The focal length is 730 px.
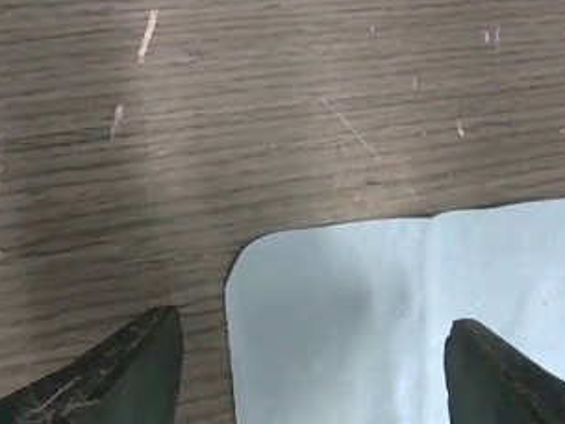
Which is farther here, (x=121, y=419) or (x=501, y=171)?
(x=501, y=171)

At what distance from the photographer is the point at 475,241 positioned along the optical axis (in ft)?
0.57

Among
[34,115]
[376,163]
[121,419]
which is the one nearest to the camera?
[121,419]

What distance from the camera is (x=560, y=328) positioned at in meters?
0.19

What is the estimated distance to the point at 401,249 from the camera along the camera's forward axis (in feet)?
0.55

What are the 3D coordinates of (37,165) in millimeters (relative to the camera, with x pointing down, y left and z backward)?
(-9, 47, -144)

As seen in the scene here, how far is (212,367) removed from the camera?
6.29 inches

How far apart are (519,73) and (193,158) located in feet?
0.27

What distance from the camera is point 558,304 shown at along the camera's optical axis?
0.18 metres

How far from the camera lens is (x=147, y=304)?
0.15 metres

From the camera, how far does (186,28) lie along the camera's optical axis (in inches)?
5.86

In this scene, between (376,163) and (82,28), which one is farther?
(376,163)

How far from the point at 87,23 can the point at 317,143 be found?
0.05 metres

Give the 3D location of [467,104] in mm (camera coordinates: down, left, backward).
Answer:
(-25, -44, -169)

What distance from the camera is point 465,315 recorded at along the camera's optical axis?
0.18 metres

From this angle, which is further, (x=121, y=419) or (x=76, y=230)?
(x=76, y=230)

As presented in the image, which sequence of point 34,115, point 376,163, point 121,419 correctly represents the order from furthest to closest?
point 376,163 > point 34,115 > point 121,419

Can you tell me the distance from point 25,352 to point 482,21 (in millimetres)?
124

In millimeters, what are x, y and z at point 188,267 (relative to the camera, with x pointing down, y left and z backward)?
(12, 20, -155)

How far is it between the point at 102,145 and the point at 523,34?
0.10 metres

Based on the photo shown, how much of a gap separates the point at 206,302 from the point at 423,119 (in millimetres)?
64

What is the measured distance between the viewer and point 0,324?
14.6 centimetres
